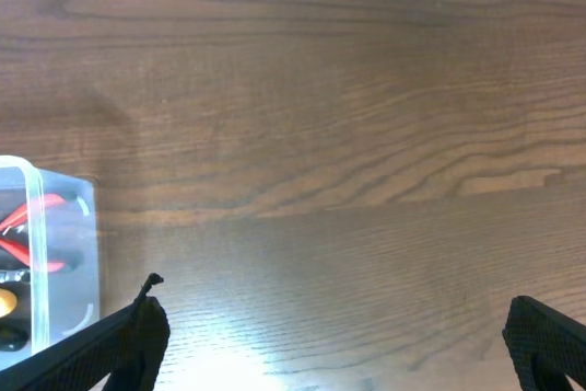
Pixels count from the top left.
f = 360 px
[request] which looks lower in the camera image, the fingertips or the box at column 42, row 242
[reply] the fingertips
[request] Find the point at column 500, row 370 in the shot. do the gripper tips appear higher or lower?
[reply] higher
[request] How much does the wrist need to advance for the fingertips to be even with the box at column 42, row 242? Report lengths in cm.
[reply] 16.0
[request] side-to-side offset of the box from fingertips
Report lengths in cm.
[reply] left by 22.8
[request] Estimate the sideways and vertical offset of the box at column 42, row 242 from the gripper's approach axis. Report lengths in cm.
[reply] left by 22.8; down by 7.6
